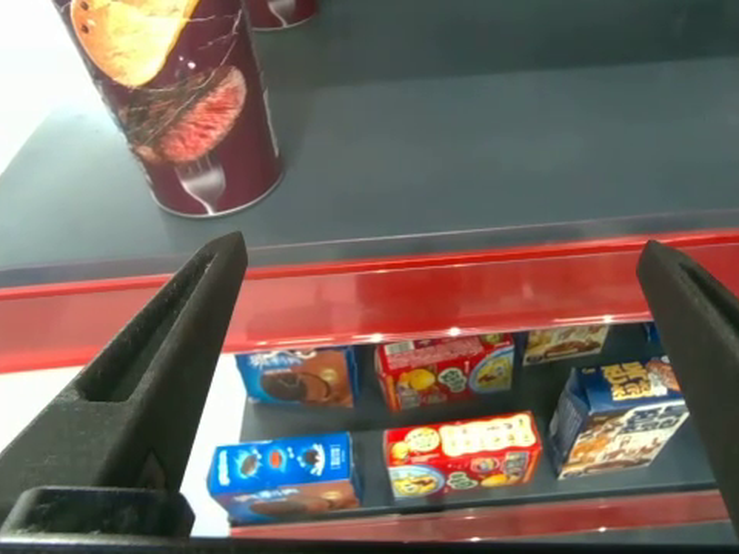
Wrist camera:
need distance the point at x=615, y=505 to the point at x=587, y=433
a: 38 millimeters b: 71 millimeters c: 133 millimeters
c
Would you say the point at x=290, y=31 lies more than 840 millimeters from where the camera is?
a: No b: Yes
a
How far into the scene is the point at x=587, y=433, counting from the camera?
a: 446 millimeters b: 204 millimeters c: 978 millimeters
a
Depth reading at the point at x=76, y=143?
a: 169 millimeters b: 290 millimeters
b
Depth to the point at x=156, y=82, please.
a: 192 millimeters b: 868 millimeters c: 409 millimeters
a
What's the camera depth reading for the point at x=518, y=374?
a: 598 millimeters b: 851 millimeters c: 1210 millimeters
a
